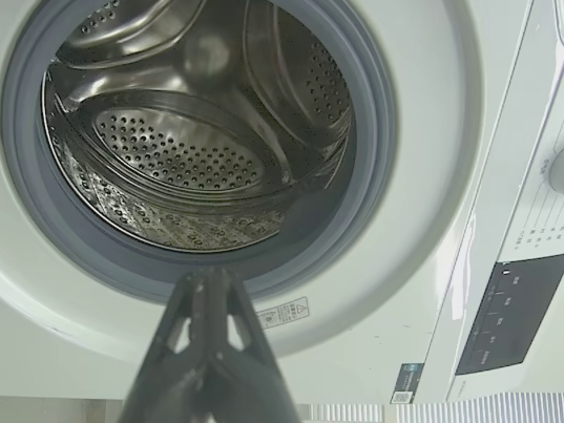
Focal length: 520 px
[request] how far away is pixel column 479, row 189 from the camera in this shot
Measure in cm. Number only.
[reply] 48.5
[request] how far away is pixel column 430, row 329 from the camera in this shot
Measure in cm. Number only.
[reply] 55.8
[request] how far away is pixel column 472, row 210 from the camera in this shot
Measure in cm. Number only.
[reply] 49.5
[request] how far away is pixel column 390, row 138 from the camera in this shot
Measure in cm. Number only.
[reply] 46.3
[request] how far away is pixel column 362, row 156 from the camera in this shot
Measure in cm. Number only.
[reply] 46.8
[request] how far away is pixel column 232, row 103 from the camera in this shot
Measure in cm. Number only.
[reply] 83.6
